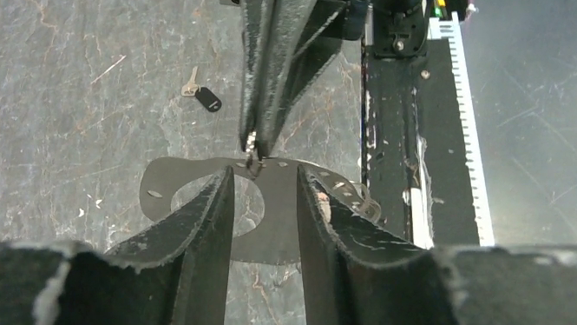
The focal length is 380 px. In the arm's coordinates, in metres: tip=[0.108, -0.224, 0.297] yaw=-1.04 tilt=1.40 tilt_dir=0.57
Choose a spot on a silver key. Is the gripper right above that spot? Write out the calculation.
Silver key: at (190, 89)
Going straight down, the gripper lands at: (316, 275)
Gap right in the image ≈ -0.165 m
Gap up in the image ≈ 0.257 m
Image right, in the arm's axes = (cos(yaw), sin(yaw)) = (cos(-1.04), sin(-1.04)) = (0.506, -0.862)
Image up, in the arm's axes = (-sin(yaw), cos(yaw)) = (0.862, 0.506)
Move = gap right × image right + gap up × image up = -0.165 × (0.506, -0.862) + 0.257 × (0.862, 0.506) = (0.138, 0.272) m
Goal = tip + move = (0.108, -0.224) + (0.138, 0.272) = (0.246, 0.048) m
Distance to move = √(0.138² + 0.272²) = 0.305 m
Lined up (within 0.02 m)? 0.305 ≥ 0.02, so no
